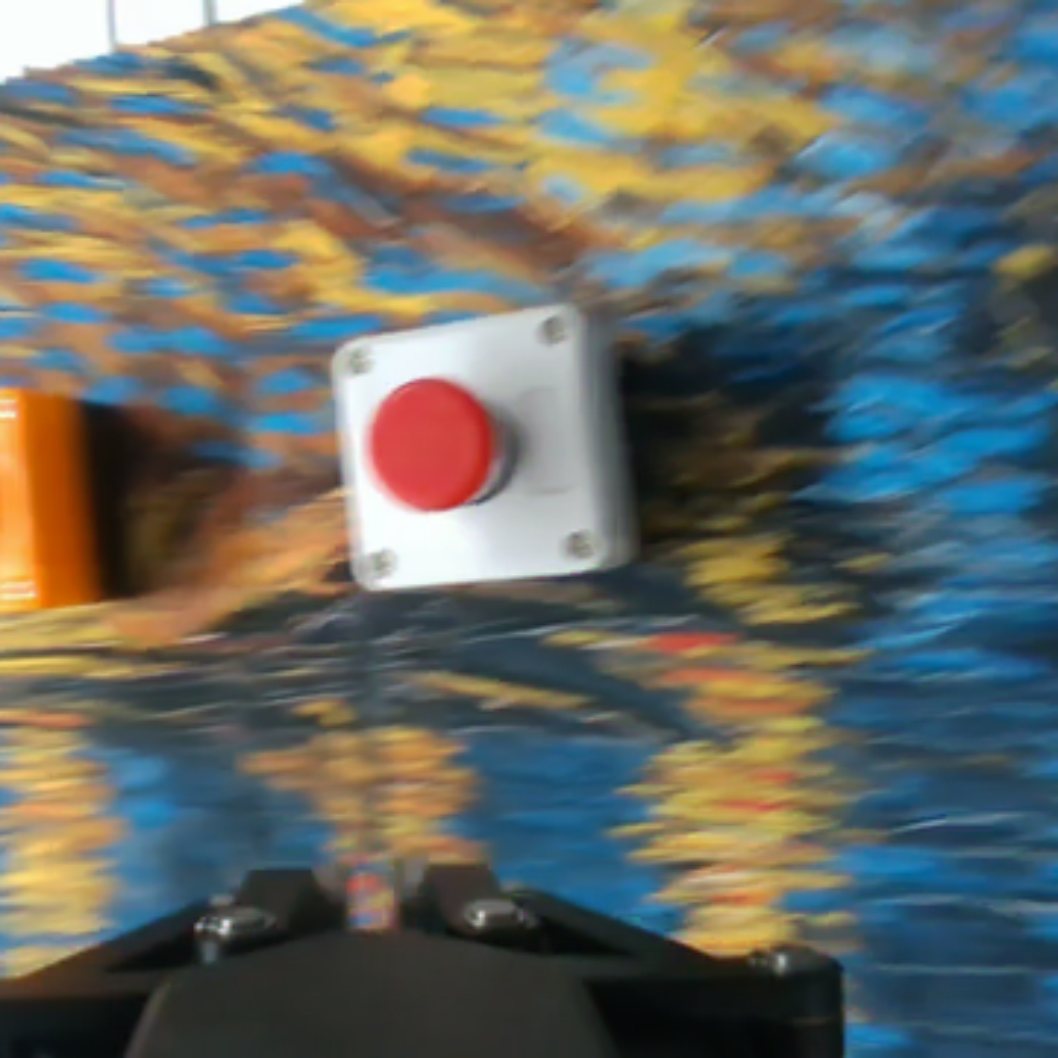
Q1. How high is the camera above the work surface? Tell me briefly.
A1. It's 40.5 centimeters up.

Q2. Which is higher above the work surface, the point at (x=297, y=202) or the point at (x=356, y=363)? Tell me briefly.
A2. The point at (x=356, y=363) is higher.

